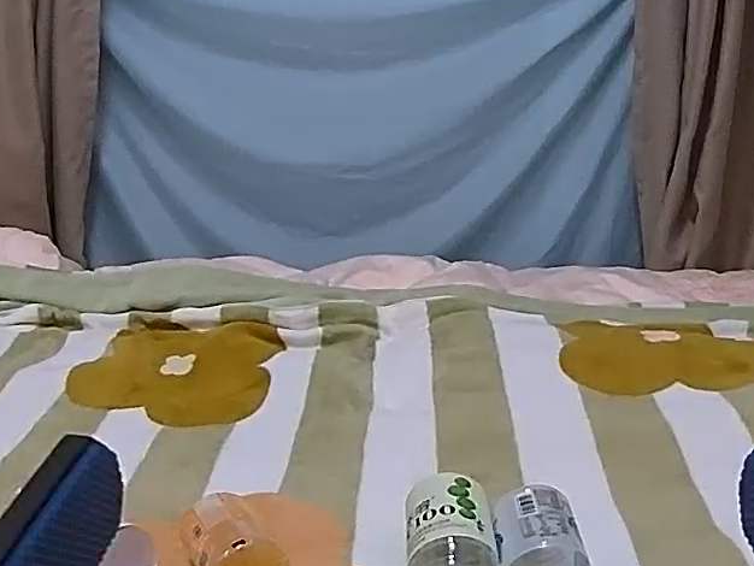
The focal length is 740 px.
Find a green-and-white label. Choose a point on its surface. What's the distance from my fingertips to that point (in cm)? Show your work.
Where the fingertips would meet: at (433, 439), depth ≈ 12.9 cm
Green-and-white label: at (447, 507), depth ≈ 48.7 cm
Ahead = object depth − fingertip depth = 48.7 − 12.9 = 35.8 cm
Right of the fingertips ≈ 1.3 cm
Down from the fingertips ≈ 15.1 cm
Total distance = √(ahead² + right² + down²) = √(35.8² + 1.3² + 15.1²) = 38.9 cm
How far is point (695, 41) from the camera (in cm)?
117.5
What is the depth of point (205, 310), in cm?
93.1
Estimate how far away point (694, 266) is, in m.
1.253
